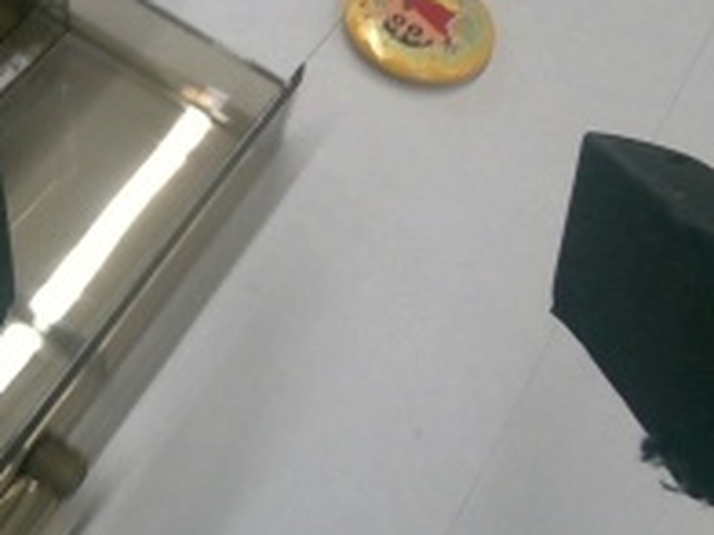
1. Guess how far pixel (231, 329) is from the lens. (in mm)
180
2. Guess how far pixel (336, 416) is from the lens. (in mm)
178
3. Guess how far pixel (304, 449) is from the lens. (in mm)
173
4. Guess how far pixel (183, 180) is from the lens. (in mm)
193
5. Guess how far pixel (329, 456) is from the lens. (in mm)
174
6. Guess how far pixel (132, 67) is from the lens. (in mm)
204
